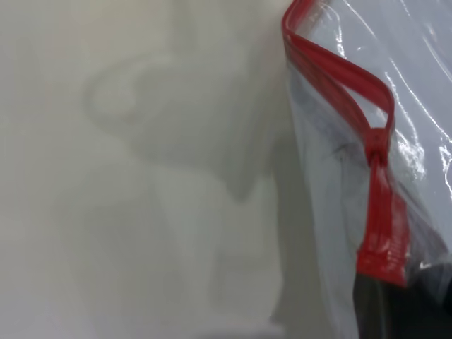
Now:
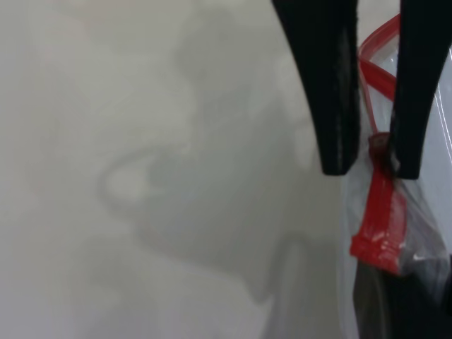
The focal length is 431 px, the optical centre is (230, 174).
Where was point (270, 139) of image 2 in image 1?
[251, 42]
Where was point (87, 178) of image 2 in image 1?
[63, 98]
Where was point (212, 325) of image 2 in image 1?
[205, 231]
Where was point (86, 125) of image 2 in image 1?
[56, 43]
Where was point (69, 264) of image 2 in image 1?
[55, 185]
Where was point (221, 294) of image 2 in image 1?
[211, 202]
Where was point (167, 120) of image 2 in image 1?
[141, 31]
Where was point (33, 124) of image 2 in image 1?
[1, 48]
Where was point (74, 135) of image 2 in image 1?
[44, 56]
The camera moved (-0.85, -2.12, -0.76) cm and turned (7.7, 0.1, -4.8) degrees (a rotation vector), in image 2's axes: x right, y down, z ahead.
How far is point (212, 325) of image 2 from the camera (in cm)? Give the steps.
In image 1: (205, 231)
Lens distortion: small
With the camera's turn undone = (205, 231) rotated by (-7.7, -0.1, 4.8) degrees = (196, 289)
Shift in y = 289 - 325 = -36 px
Pixels from centre = 289 - 174 = 115 px
Depth = (focal length * move down - pixels from centre * move ahead) / shift = (431 * (-2.12) - 115 * (-0.76)) / (-36) = (-913.72 - (-87.4)) / (-36) = -826.32 / (-36) = 23.0 cm
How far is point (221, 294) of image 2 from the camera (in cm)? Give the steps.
In image 1: (211, 202)
Lens distortion: small
With the camera's turn undone = (211, 202) rotated by (-7.7, -0.1, 4.8) degrees = (205, 259)
Shift in y = 259 - 294 = -35 px
Pixels from centre = 259 - 174 = 85 px
Depth = (focal length * move down - pixels from centre * move ahead) / shift = (431 * (-2.12) - 85 * (-0.76)) / (-35) = (-913.72 - (-64.6)) / (-35) = -849.12 / (-35) = 24.3 cm
